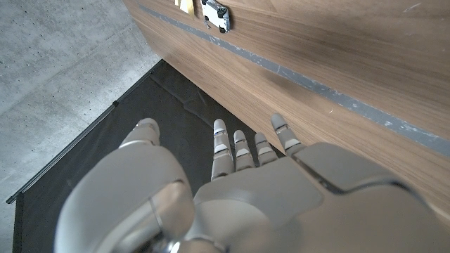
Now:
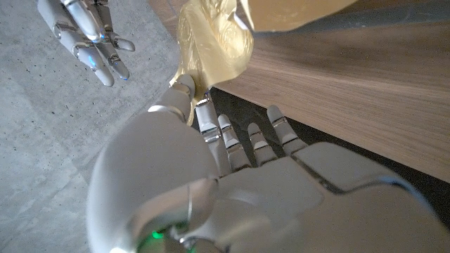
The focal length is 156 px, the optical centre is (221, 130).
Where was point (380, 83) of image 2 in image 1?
[270, 103]
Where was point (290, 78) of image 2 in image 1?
[224, 79]
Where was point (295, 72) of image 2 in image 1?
[227, 76]
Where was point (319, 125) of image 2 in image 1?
[242, 119]
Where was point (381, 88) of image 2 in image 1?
[271, 106]
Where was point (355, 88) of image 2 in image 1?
[259, 101]
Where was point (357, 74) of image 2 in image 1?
[260, 93]
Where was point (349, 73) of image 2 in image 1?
[256, 91]
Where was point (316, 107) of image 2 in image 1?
[240, 106]
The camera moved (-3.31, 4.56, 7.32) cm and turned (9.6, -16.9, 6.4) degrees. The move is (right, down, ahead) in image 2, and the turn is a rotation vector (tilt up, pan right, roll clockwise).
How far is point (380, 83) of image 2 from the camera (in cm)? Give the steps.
Same point in image 1: (270, 103)
Lens distortion: small
Corrected for the turn = (270, 103) rotated by (-9.6, 16.9, -6.4) degrees = (323, 119)
Parallax in x = 323 − 380 = -57 px
Pixels from centre = 323 − 221 = 102 px
Depth = (focal length × move right − pixels from centre × move ahead) / parallax = (156 × (-3.31) − 102 × 7.32) / (-57) = (-516.36 − 746.64) / (-57) = -1263 / (-57) = 22.2 cm
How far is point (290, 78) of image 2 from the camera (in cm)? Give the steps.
Same point in image 1: (224, 79)
Lens distortion: small
Corrected for the turn = (224, 79) rotated by (-9.6, 16.9, -6.4) degrees = (266, 103)
Parallax in y = 103 − 78 = 25 px
Pixels from centre = 103 − 130 = -27 px
Depth = (focal length × move down − pixels from centre × move ahead) / parallax = (156 × 4.56 − (-27) × 7.32) / 25 = (711.36 − (-197.64)) / 25 = 909 / 25 = 36.4 cm
